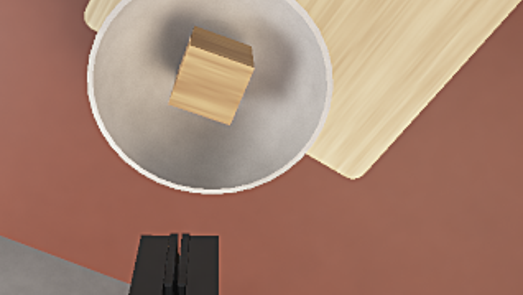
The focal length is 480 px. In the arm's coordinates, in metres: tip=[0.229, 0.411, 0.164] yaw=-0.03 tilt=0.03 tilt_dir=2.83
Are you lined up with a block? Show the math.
Block: at (212, 76)
Spot straight below the gripper: (204, 84)
Offset right in the image ≈ 0.004 m
Offset up in the image ≈ 0.005 m
Image right, in the arm's axes = (cos(yaw), sin(yaw)) = (cos(-0.03), sin(-0.03)) = (1.000, -0.030)
Image up, in the arm's axes = (-sin(yaw), cos(yaw)) = (0.030, 1.000)
Move = offset right × image right + offset up × image up = 0.004 × (1.000, -0.030) + 0.005 × (0.030, 1.000) = (0.004, 0.005) m
New position = tip + move = (0.229, 0.411) + (0.004, 0.005) = (0.233, 0.416) m
Length of the move = √(0.004² + 0.005²) = 0.006 m
Lined up (within 0.02 m)? 0.006 < 0.02, so yes
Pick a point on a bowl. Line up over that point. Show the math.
Bowl: at (152, 63)
Spot straight below the gripper: (204, 84)
Offset right in the image ≈ -0.036 m
Offset up in the image ≈ -0.001 m
Image right, in the arm's axes = (cos(yaw), sin(yaw)) = (cos(-0.03), sin(-0.03)) = (1.000, -0.030)
Image up, in the arm's axes = (-sin(yaw), cos(yaw)) = (0.030, 1.000)
Move = offset right × image right + offset up × image up = -0.036 × (1.000, -0.030) + (-0.001) × (0.030, 1.000) = (-0.036, 0.000) m
New position = tip + move = (0.229, 0.411) + (-0.036, 0.000) = (0.193, 0.411) m
Length of the move = √((-0.036)² + 0.000²) = 0.036 m
Lined up to begin with (within 0.02 m)? 0.036 ≥ 0.02, so no
